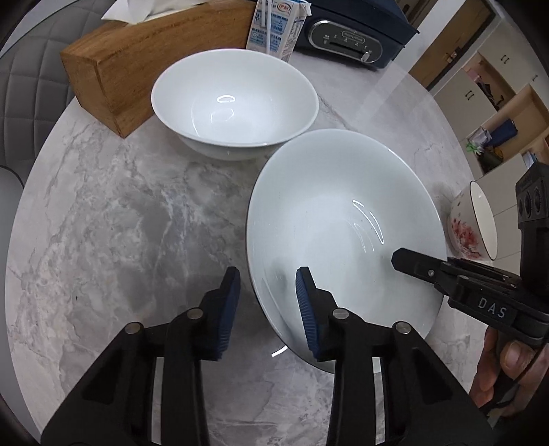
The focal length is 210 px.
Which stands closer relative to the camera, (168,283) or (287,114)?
(168,283)

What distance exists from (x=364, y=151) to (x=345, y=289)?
108 millimetres

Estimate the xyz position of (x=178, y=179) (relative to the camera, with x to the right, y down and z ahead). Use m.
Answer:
(-0.072, -0.032, 0.158)

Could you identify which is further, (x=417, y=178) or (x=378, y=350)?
(x=417, y=178)

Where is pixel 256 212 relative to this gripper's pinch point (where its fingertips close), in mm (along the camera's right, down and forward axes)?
(-5, -39, -27)

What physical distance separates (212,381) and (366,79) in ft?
1.59

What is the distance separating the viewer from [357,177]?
156 millimetres

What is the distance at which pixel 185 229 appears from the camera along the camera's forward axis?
0.15m

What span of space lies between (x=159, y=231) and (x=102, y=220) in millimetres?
54

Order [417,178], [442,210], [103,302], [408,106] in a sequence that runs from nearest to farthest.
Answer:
[103,302]
[417,178]
[442,210]
[408,106]

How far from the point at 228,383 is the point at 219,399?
17mm

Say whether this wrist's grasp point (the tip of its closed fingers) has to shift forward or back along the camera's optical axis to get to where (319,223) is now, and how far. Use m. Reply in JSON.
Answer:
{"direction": "forward", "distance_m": 0.029}

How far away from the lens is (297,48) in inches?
10.44

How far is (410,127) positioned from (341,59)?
186mm

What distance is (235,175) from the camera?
6.71 inches

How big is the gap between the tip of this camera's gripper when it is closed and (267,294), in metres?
0.04

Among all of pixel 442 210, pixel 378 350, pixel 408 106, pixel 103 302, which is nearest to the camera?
pixel 378 350

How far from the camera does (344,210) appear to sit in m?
0.17

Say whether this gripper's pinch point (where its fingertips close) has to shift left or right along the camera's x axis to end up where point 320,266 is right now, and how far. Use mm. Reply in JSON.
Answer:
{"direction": "right", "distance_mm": 40}

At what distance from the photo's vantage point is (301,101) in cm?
14.5

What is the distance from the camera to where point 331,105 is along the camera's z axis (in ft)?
0.78

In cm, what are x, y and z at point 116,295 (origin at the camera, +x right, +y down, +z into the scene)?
(-11.0, 5.5, 11.8)

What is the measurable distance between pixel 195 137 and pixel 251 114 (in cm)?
9.4

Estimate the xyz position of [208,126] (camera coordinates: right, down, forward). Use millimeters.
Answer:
(-53, -83, 170)

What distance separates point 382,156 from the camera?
0.471ft

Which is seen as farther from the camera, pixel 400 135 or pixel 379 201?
pixel 400 135

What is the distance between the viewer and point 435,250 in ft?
0.43
